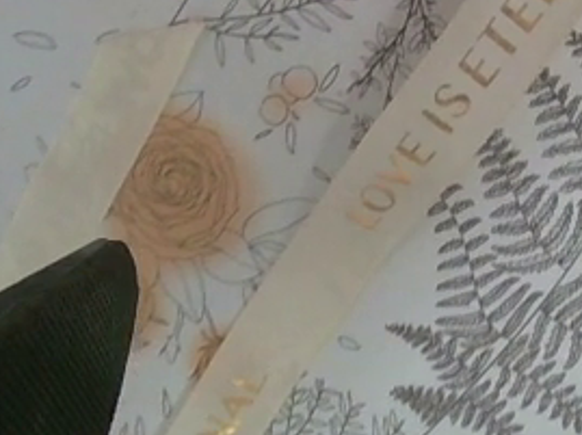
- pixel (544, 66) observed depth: 0.21 metres.
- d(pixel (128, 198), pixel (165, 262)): 0.02 metres.
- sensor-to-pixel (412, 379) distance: 0.24 metres.
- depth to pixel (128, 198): 0.25 metres.
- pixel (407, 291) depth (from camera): 0.24 metres.
